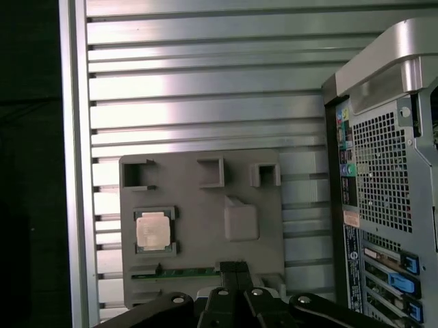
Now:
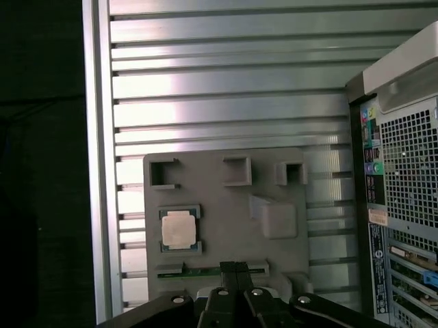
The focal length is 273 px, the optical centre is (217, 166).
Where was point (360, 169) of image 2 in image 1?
[335, 171]
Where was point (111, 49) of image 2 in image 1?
[88, 51]
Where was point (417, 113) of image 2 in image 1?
[383, 115]
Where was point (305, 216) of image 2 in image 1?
[281, 217]
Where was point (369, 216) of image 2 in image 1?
[344, 218]
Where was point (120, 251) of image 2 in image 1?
[96, 252]
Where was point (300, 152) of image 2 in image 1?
[276, 154]
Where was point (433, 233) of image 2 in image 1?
[397, 235]
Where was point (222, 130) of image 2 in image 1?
[198, 132]
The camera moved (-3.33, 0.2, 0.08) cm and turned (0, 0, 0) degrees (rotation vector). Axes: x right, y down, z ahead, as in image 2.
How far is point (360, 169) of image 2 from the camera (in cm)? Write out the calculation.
Match in image 1: (335, 171)
Lens distortion: small
Corrected for the turn = (335, 171) rotated by (0, 0, 0) degrees = (335, 171)
Parallax in x = 335 - 360 = -25 px
Pixels from centre = 335 - 217 = 118 px
Depth = (focal length · move right - pixels from centre · move ahead) / parallax = (273 · (-3.33) - 118 · 0.08) / (-25) = (-909.09 - 9.44) / (-25) = -918.53 / (-25) = 36.7 cm
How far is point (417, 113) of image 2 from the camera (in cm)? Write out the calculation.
Match in image 1: (383, 115)
Lens distortion: small
Corrected for the turn = (383, 115) rotated by (0, 0, 0) degrees = (383, 115)
Parallax in x = 383 - 417 = -34 px
Pixels from centre = 383 - 217 = 166 px
Depth = (focal length · move right - pixels from centre · move ahead) / parallax = (273 · (-3.33) - 166 · 0.08) / (-34) = (-909.09 - 13.28) / (-34) = -922.37 / (-34) = 27.1 cm
